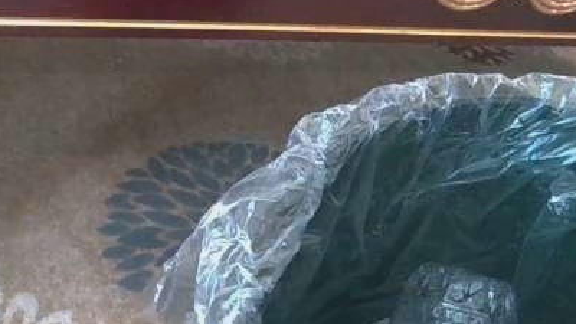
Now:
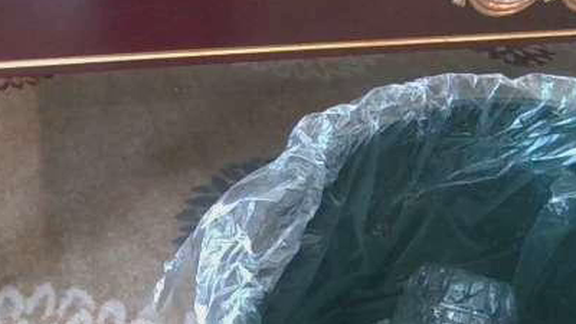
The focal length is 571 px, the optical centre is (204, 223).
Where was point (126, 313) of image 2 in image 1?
[37, 308]
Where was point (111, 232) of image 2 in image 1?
[30, 215]
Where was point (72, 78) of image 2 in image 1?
[6, 39]
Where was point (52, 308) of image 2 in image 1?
out of view
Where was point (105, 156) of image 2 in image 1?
[33, 129]
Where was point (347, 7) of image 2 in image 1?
out of view
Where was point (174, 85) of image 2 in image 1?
[118, 56]
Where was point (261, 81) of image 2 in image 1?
[212, 58]
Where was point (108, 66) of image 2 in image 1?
[13, 32]
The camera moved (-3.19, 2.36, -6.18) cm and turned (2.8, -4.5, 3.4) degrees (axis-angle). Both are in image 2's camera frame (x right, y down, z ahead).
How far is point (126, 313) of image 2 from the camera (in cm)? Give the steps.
Same point in image 1: (37, 308)
Lens distortion: small
With the camera's turn undone = (37, 308) rotated by (-2.8, 4.5, -3.4) degrees = (89, 343)
Disparity in x = 89 − 126 = -37 px
Pixels from centre = 89 − 204 = -115 px
Depth = (focal length × move right − pixels from centre × move ahead) ÷ disparity = (571 × (-3.19) − (-115) × (-6.18)) ÷ (-37) = (-1821.49 − 710.7) ÷ (-37) = -2532.19 ÷ (-37) = 68.4 cm
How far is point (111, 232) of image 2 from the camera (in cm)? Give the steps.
Same point in image 1: (30, 215)
Lens distortion: small
With the camera's turn undone = (30, 215) rotated by (-2.8, 4.5, -3.4) degrees = (78, 252)
Disparity in x = 78 − 111 = -33 px
Pixels from centre = 78 − 204 = -126 px
Depth = (focal length × move right − pixels from centre × move ahead) ÷ disparity = (571 × (-3.19) − (-126) × (-6.18)) ÷ (-33) = (-1821.49 − 778.68) ÷ (-33) = -2600.17 ÷ (-33) = 78.8 cm
